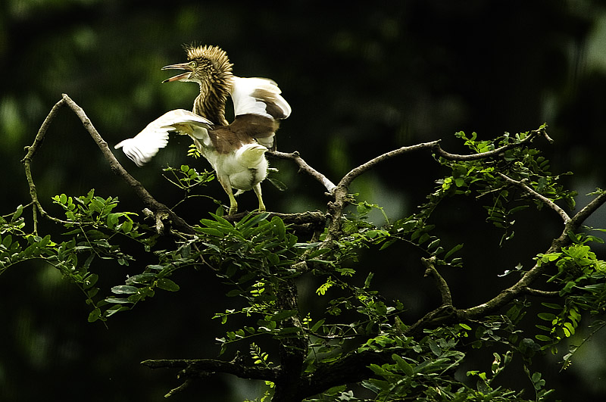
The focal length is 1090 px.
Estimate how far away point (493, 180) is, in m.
1.773
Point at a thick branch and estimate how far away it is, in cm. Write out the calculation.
Location: (212, 368)
Endpoints: (141, 362), (277, 374)
Apparent size = √((277 - 141)² + (374 - 362)²) = 137 px
Physical size ≈ 19.4 cm
Depth = focal length · physical size / apparent size = 1090 · 19.4 / 137 = 154.4 cm
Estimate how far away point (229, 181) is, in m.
1.761
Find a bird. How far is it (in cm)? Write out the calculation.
Location: (213, 126)
Endpoints: (163, 82), (267, 162)
Apparent size = √((267 - 163)² + (162 - 82)²) = 131 px
Physical size ≈ 21.3 cm
Depth = focal length · physical size / apparent size = 1090 · 21.3 / 131 = 177.2 cm
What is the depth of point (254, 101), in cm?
178.7
